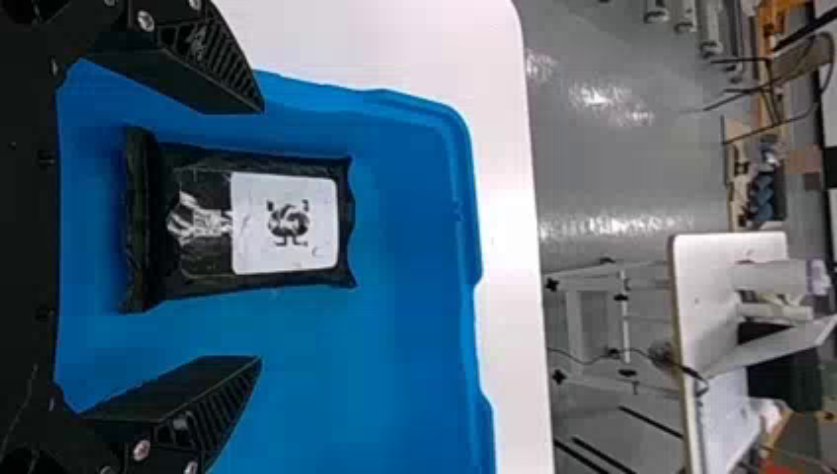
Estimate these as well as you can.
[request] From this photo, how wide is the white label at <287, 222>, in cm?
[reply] Maybe 6.6 centimeters.
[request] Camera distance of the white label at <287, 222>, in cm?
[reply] About 25.6 centimeters from the camera.
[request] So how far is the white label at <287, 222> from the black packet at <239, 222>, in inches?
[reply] It's about 1.1 inches.
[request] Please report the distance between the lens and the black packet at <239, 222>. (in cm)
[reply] It's 23.6 centimeters away.
